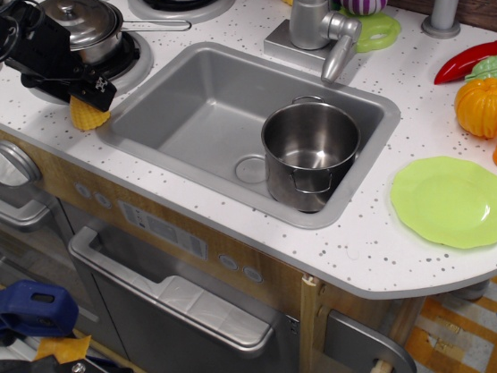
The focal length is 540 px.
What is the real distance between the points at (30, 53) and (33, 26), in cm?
2.2
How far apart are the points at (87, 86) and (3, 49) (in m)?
0.07
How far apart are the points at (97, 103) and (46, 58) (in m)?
0.06
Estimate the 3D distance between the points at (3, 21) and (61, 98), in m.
0.12
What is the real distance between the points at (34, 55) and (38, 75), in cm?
2.3
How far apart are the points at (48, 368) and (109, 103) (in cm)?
33.7
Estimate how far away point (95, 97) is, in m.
0.49
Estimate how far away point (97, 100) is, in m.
0.49
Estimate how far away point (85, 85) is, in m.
0.47
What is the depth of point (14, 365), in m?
0.25
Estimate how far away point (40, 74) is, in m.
0.46
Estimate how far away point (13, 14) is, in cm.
44.2
